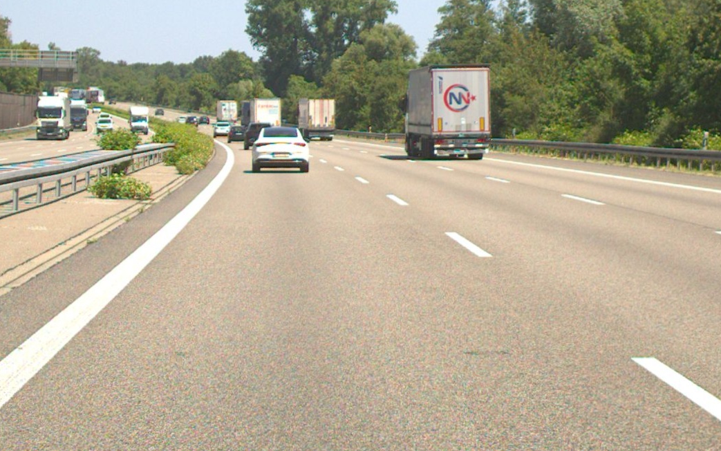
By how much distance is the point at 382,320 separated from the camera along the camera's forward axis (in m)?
18.2

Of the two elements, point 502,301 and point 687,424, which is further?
point 502,301

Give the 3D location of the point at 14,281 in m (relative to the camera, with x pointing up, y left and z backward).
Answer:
(-0.54, 3.33, -22.79)

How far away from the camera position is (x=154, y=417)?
485 inches

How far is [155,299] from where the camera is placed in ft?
66.7

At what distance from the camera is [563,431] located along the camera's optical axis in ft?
38.7

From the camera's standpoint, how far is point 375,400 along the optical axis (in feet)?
43.2

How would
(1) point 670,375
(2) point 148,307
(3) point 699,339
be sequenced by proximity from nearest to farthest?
(1) point 670,375, (3) point 699,339, (2) point 148,307

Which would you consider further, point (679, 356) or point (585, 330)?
point (585, 330)

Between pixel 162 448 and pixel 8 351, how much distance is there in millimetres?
4858

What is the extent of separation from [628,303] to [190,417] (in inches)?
319

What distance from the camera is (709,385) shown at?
13766 millimetres

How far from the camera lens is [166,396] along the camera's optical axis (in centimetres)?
1325

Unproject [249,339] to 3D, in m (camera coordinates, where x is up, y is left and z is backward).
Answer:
(-0.80, 0.78, -16.69)

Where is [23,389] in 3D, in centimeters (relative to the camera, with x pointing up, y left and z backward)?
(-93, 192, -1352)

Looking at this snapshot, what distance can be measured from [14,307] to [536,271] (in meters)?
6.70

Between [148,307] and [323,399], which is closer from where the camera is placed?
[323,399]

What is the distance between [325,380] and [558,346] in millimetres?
2584

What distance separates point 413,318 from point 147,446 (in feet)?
24.9

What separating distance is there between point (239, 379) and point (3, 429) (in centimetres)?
259

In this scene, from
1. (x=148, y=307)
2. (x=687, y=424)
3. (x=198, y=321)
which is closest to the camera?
(x=687, y=424)

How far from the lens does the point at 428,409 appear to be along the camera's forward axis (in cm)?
1282

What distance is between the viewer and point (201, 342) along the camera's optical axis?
1642 cm
